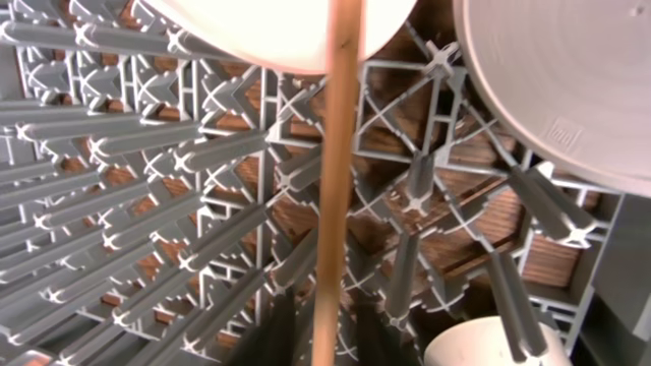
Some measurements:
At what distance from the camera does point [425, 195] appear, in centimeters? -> Around 12.1 centimeters
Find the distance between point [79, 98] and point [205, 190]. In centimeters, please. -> Around 13.3 centimeters
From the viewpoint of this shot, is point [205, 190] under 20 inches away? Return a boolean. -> True
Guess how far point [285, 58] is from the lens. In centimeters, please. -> Around 8.6 centimeters
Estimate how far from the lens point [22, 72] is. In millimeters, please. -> Around 270 millimeters
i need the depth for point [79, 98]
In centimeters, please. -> Around 26.3 centimeters
